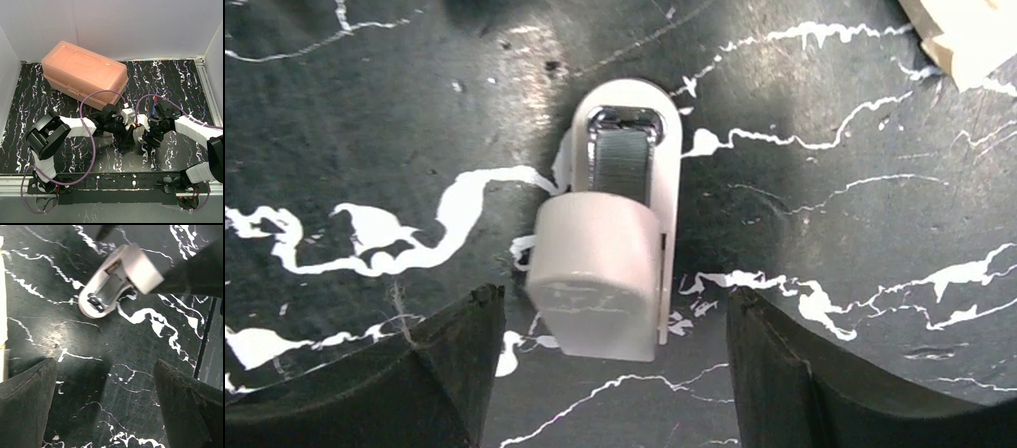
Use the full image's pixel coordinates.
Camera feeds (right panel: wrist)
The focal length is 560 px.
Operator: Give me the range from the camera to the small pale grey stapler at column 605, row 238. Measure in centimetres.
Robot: 9.0
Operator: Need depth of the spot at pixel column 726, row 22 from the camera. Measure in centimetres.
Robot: 13.6
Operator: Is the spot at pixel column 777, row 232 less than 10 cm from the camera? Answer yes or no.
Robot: no
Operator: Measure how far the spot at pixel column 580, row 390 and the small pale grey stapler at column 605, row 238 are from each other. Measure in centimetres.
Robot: 9.8
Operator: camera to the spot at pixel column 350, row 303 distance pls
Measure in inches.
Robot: 6.8
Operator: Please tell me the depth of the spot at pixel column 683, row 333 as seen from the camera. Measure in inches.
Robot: 6.5
